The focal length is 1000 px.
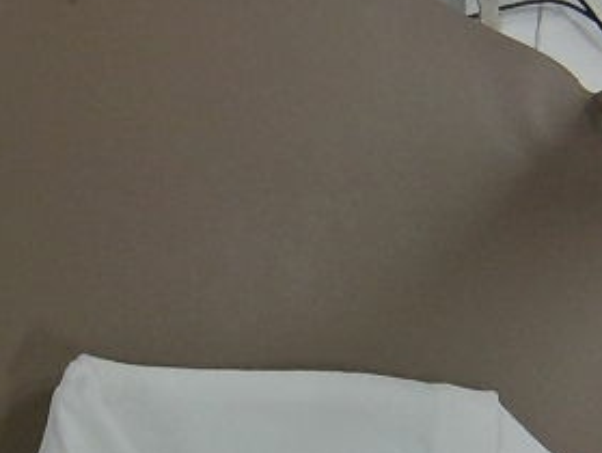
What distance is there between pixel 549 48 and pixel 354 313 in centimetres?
39.3

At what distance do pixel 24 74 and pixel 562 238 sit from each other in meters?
0.243

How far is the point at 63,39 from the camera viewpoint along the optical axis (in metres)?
0.360

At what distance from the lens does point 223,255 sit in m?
0.354

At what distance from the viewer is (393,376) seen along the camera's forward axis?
370 mm

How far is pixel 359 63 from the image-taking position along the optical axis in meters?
0.438

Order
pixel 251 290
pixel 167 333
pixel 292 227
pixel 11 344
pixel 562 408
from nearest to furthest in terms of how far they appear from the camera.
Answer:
1. pixel 11 344
2. pixel 167 333
3. pixel 251 290
4. pixel 292 227
5. pixel 562 408

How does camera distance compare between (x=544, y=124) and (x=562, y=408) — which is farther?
(x=544, y=124)

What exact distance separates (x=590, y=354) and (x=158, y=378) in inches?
7.82

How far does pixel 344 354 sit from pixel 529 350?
0.090m

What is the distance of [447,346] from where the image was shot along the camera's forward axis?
39.1 cm

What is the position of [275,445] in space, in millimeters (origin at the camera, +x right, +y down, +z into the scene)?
(-9, 72, 329)

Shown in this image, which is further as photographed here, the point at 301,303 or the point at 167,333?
the point at 301,303

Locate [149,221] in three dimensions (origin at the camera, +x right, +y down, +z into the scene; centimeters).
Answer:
(-5.2, -0.2, 34.5)

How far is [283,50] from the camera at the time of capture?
0.418 metres

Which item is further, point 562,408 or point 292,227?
point 562,408

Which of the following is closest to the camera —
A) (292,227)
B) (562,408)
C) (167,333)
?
(167,333)

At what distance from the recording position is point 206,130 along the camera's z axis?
1.235 feet

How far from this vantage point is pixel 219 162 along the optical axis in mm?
373

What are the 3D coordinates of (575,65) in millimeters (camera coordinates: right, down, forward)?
(184, -109, 713)

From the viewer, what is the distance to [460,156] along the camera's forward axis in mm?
444

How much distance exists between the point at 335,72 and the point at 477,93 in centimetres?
7.8

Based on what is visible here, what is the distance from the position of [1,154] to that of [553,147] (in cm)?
26.5
